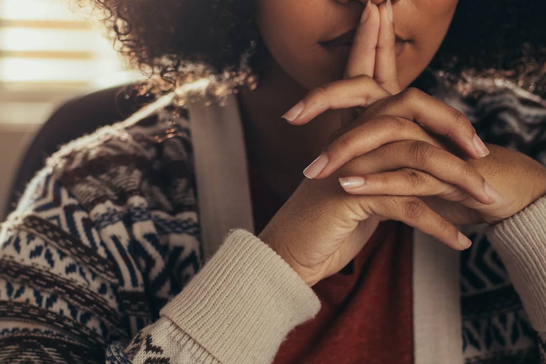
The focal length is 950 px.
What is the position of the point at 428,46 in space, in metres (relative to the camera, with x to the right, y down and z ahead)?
(0.12, -0.11, 0.77)

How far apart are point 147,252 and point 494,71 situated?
17.1 inches

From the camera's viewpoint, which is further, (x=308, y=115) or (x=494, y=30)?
(x=494, y=30)

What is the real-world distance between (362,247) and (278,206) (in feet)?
0.33

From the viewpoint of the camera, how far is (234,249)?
2.11 feet

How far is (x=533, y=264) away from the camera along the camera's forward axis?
26.8 inches

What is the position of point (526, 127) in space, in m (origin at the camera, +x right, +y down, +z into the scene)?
(0.24, -0.05, 0.90)

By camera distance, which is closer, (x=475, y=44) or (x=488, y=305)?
(x=488, y=305)

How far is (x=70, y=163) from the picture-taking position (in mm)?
796

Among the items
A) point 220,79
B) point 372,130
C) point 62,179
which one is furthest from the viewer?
point 220,79

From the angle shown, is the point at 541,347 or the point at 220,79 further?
the point at 220,79

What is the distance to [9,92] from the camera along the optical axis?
2620 mm

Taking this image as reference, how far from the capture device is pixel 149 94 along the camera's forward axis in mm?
1021

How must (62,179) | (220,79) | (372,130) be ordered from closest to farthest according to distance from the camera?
(372,130) < (62,179) < (220,79)

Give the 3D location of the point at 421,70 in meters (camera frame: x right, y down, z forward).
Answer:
(0.12, -0.09, 0.78)

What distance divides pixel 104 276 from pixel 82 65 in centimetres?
201

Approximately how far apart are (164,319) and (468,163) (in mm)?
239

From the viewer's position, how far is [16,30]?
8.56ft

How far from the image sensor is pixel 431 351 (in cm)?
78

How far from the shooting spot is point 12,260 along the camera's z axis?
28.7 inches

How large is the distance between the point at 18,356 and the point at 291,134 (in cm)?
31

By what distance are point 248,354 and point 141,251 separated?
0.20 meters

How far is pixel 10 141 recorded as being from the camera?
8.41ft
